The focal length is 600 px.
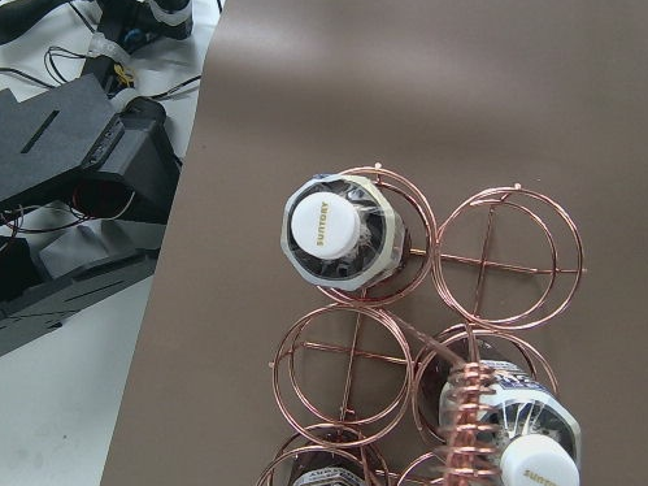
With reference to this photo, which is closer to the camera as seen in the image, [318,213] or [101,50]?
[318,213]

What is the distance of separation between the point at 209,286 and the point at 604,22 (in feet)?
1.245

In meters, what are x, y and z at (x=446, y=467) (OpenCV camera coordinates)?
(0.056, 0.103, 0.278)

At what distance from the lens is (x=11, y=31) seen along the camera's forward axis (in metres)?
0.620

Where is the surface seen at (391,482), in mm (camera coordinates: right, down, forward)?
(52, 185, 468)

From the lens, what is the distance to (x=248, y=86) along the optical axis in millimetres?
502

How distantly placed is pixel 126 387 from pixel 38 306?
96 millimetres

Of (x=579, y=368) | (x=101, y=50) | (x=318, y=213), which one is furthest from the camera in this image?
(x=101, y=50)

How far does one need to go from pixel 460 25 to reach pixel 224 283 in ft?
0.933

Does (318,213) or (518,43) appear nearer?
(318,213)

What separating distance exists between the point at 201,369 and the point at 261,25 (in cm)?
28.9

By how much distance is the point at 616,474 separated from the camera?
0.453 meters

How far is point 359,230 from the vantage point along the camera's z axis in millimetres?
275

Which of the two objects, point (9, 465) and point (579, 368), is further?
point (9, 465)

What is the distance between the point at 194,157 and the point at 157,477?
0.858 feet

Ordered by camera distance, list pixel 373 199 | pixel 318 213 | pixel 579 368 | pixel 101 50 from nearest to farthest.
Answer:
pixel 318 213 → pixel 373 199 → pixel 579 368 → pixel 101 50

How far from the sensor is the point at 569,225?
46.6 centimetres

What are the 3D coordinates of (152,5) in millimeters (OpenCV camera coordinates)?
(-161, -223, 567)

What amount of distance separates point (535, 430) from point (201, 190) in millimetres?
325

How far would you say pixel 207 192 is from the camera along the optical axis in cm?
49.9

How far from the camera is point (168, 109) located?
0.614 metres

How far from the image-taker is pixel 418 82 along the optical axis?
1.605 feet

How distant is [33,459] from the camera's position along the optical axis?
60.3cm
